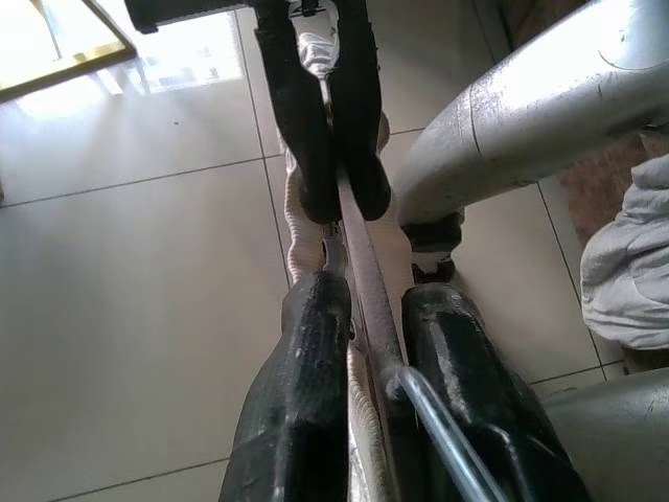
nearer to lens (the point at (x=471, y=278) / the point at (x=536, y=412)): the point at (x=536, y=412)
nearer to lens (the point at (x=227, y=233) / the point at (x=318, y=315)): the point at (x=318, y=315)
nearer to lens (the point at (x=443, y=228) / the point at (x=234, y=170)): the point at (x=443, y=228)
